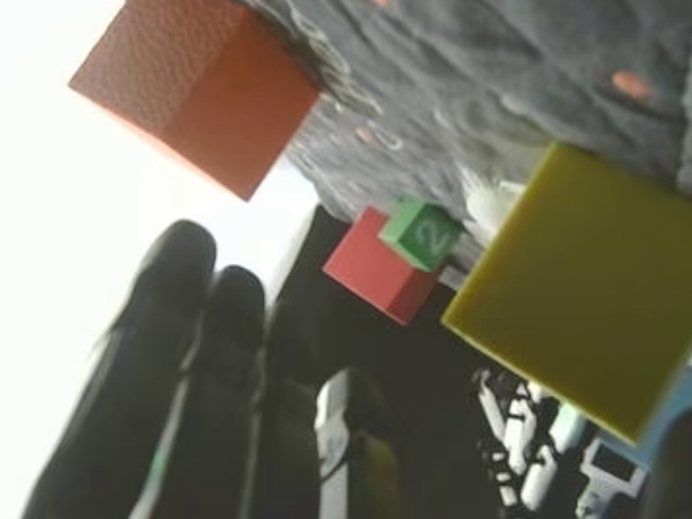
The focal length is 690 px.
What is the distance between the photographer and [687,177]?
132 mm

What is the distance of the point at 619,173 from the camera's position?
14.7cm

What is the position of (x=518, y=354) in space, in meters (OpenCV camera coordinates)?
(0.037, 0.021, 0.145)

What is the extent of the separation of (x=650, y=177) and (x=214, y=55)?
5.57 inches

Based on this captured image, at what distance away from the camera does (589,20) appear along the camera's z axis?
0.103 m

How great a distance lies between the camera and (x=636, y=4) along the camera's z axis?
0.309 ft

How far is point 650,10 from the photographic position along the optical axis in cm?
9.3

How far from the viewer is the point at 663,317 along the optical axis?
0.137 m

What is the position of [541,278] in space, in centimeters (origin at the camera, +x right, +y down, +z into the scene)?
(4.3, 0.4, 14.8)

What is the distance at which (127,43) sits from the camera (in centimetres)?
24.0

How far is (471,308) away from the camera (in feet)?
0.494

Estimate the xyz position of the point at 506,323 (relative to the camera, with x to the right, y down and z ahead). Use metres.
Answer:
(0.035, 0.014, 0.147)

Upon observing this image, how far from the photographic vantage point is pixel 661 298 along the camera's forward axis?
0.138m
